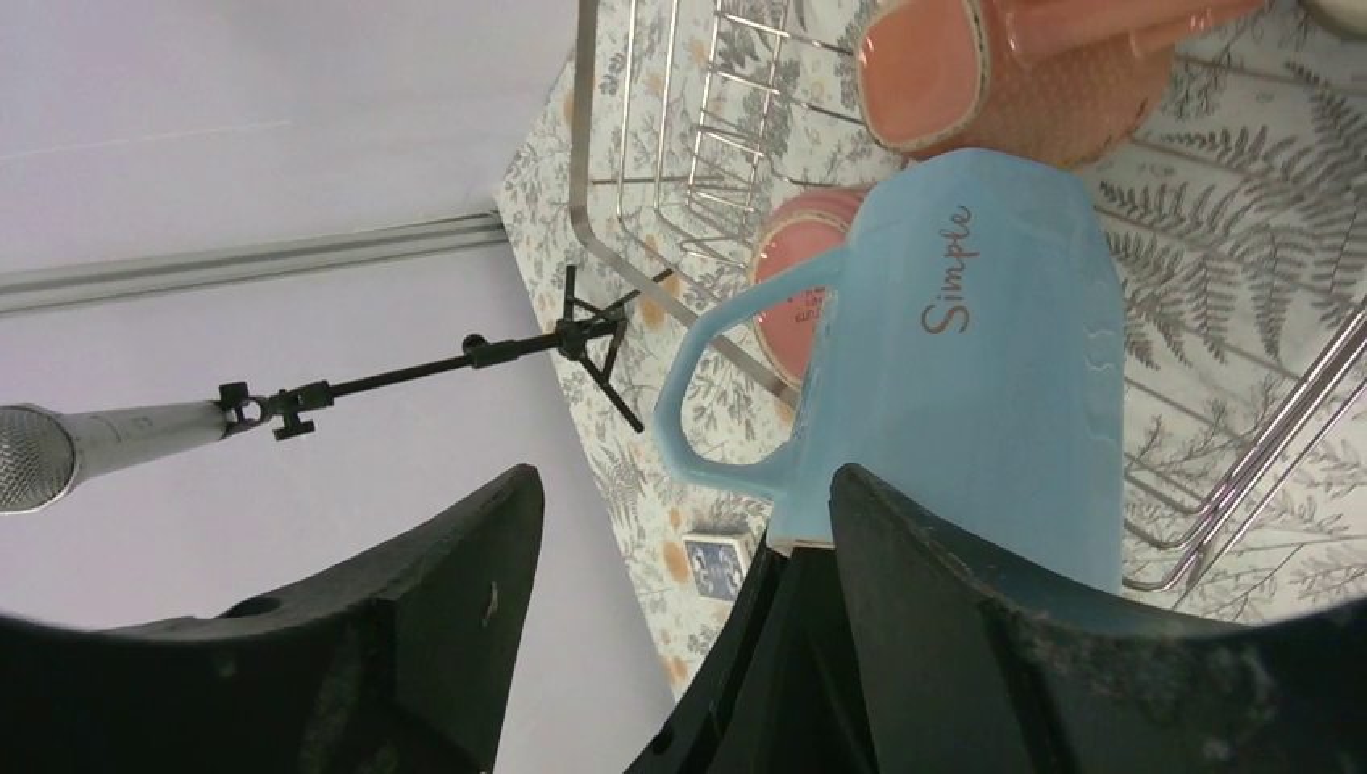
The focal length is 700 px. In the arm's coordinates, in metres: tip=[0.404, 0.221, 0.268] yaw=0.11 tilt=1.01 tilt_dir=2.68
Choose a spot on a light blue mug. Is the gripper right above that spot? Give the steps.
Light blue mug: at (966, 382)
Going straight down, the gripper lands at: (815, 432)
Offset right in the image ≈ 0.026 m
Offset up in the image ≈ 0.017 m
Image right, in the arm's axes = (cos(yaw), sin(yaw)) = (cos(0.11), sin(0.11)) = (0.994, 0.110)
Image up, in the arm's axes = (-sin(yaw), cos(yaw)) = (-0.110, 0.994)
Move = offset right × image right + offset up × image up = 0.026 × (0.994, 0.110) + 0.017 × (-0.110, 0.994) = (0.024, 0.020) m
New position = tip + move = (0.404, 0.221) + (0.024, 0.020) = (0.428, 0.241) m
Distance to move = √(0.024² + 0.020²) = 0.031 m
Lined up (within 0.02 m)? 0.031 ≥ 0.02, so no
